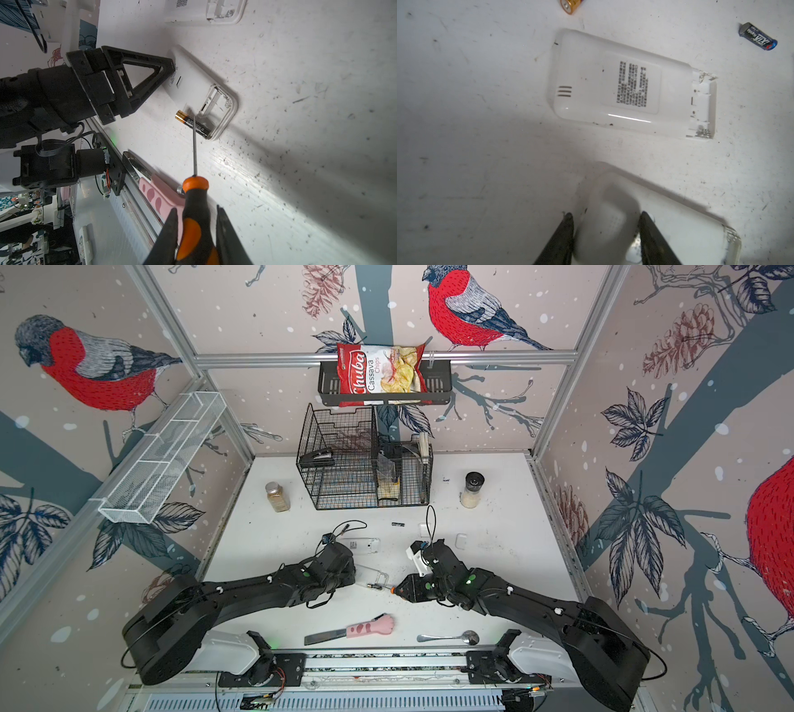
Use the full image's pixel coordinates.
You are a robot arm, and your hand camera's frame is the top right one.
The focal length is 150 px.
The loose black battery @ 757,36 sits 8.4 inches from the gripper's fingertips.
